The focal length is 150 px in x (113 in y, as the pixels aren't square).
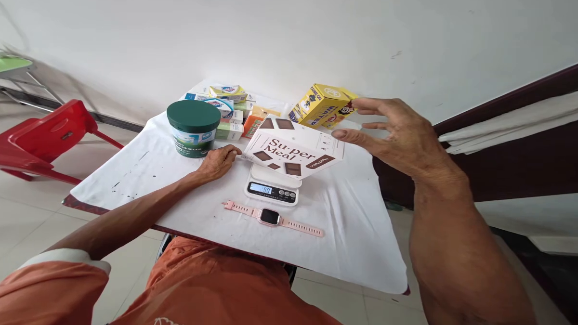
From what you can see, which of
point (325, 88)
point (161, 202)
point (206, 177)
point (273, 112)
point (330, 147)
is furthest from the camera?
point (325, 88)

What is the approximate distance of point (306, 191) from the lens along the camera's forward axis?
0.454 m

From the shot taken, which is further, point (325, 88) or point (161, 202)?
point (325, 88)

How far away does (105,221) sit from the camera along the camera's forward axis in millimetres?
160

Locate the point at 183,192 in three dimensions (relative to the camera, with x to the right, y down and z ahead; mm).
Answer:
(-196, 78, 251)

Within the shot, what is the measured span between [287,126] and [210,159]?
181mm

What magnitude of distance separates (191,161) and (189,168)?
2.9cm

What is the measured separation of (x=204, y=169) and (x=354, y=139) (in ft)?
0.858

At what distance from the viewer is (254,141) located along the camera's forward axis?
31.0 cm

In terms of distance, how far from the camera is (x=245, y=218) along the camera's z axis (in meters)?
0.328

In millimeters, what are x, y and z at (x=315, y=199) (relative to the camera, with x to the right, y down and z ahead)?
(60, 128, 456)

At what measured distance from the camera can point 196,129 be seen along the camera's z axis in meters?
0.245

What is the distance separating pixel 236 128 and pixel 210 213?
11.25 inches

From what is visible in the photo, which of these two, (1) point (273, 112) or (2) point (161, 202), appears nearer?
(2) point (161, 202)

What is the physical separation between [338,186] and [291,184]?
17.5 centimetres

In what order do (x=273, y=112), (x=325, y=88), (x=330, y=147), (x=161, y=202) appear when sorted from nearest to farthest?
(x=161, y=202)
(x=330, y=147)
(x=273, y=112)
(x=325, y=88)

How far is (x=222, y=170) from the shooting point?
1.001 ft

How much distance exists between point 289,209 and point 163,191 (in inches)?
11.20

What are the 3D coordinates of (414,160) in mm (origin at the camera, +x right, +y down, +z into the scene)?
(137, -4, 246)

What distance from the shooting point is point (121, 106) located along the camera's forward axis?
2.176 feet

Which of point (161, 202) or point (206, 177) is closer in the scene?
point (161, 202)

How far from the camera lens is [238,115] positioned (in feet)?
1.357

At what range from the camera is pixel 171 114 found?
0.223 meters
